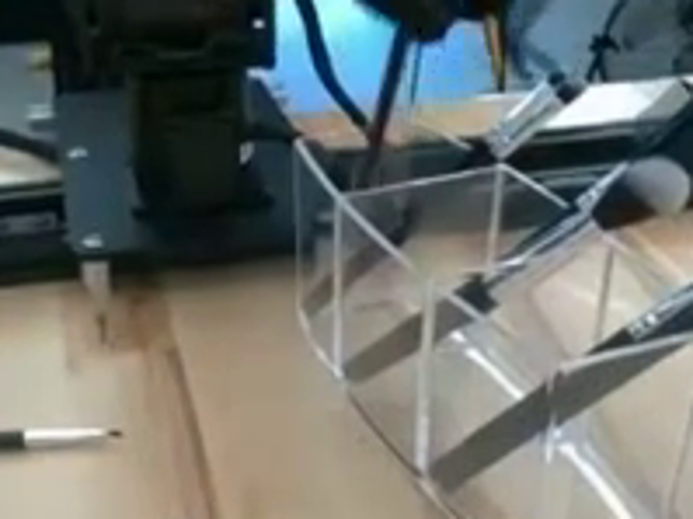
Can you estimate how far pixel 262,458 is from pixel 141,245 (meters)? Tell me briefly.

roughly 0.14 metres

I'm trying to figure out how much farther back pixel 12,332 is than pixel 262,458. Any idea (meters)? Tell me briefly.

0.07 metres farther.

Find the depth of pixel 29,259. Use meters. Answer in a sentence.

I'd say 0.50 metres.

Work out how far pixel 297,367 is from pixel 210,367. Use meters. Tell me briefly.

approx 0.03 metres

